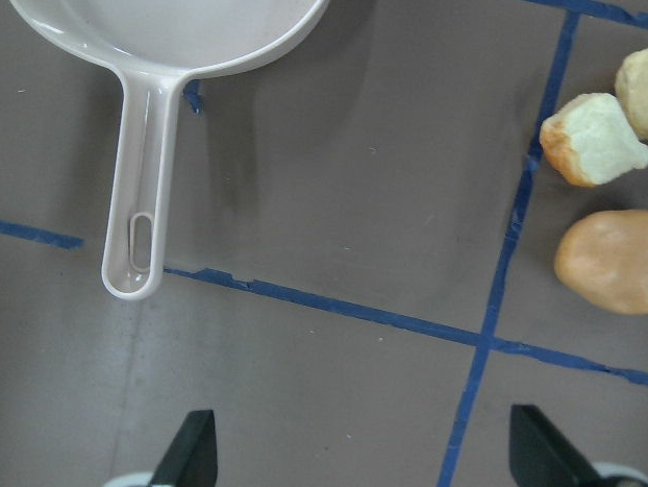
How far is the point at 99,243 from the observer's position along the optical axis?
0.354 m

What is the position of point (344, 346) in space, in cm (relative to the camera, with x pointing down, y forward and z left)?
(7.6, 35.8, -1.5)

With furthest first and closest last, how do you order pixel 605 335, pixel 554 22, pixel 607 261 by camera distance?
pixel 605 335 → pixel 554 22 → pixel 607 261

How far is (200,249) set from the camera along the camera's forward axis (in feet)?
1.155

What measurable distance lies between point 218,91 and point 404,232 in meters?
0.164

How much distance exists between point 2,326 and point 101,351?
0.255ft

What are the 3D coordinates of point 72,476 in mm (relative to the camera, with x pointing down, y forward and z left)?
(182, 376, 197)

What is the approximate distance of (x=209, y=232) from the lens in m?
0.350

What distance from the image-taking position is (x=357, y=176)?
0.342 metres

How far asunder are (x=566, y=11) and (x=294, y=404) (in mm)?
335

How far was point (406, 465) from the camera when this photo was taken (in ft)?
1.208

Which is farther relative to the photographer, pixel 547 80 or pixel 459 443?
pixel 459 443

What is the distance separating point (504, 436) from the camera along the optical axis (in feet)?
1.191

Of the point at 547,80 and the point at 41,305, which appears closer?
the point at 547,80

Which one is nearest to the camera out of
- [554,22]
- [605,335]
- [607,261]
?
[607,261]

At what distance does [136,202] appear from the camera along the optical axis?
0.882 ft

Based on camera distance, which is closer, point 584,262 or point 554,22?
point 584,262

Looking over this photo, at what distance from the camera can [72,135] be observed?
34.4cm

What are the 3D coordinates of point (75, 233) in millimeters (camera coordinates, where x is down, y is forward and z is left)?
(-8, 353, 181)

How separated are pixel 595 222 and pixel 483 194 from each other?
0.072m

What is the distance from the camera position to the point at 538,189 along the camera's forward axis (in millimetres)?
340

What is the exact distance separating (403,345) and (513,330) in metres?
0.080

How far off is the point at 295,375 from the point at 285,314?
0.047 meters
